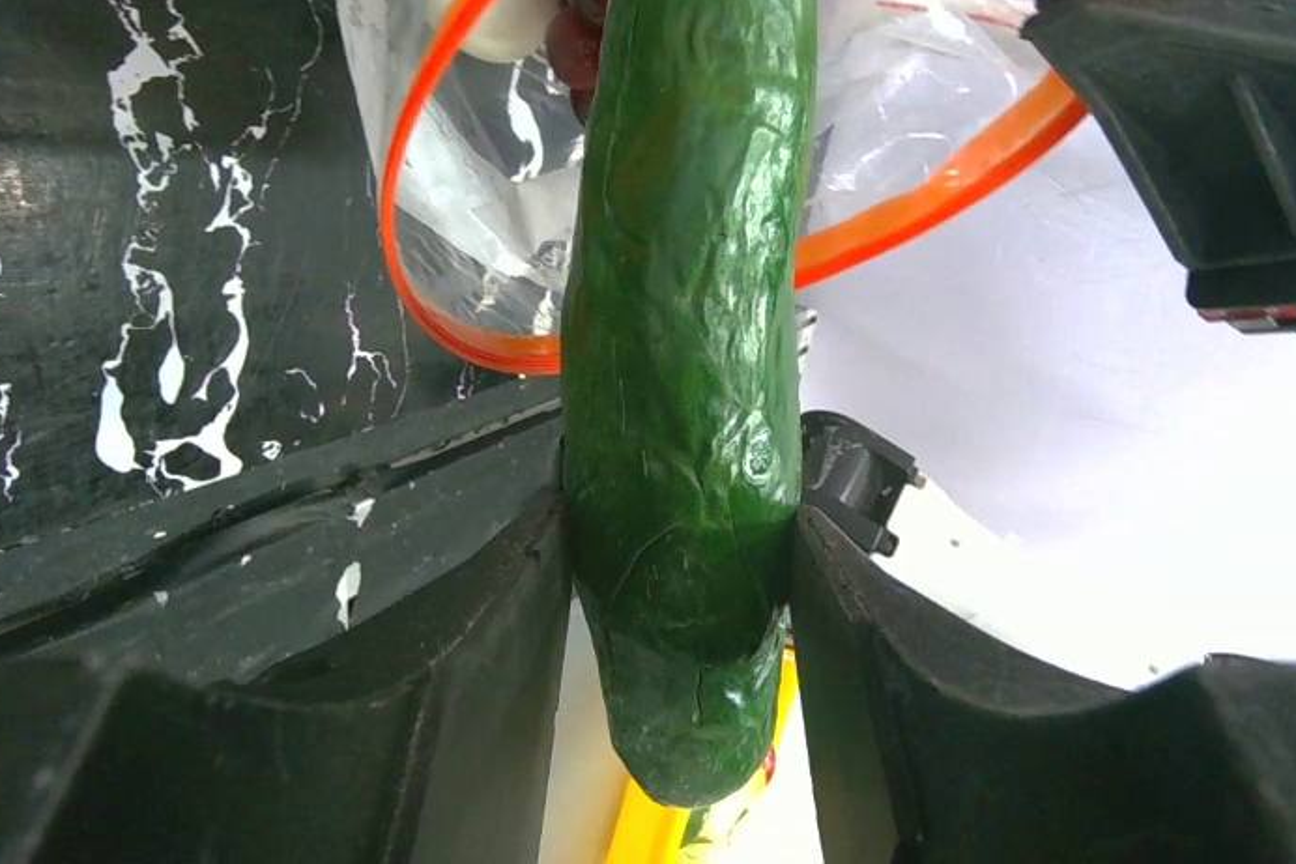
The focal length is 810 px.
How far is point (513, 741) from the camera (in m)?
0.100
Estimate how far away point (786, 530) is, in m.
0.130
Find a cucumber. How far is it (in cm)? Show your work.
Position in the image: (679, 367)
Edge pixels: (563, 380), (794, 388)
Size in the image = √((794 − 563)² + (388 − 380)²) = 231 px
Physical size ≈ 3.6 cm
Depth = focal length × physical size ÷ size in the image = 810 × 3.6 ÷ 231 = 12.6 cm
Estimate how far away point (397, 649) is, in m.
0.080
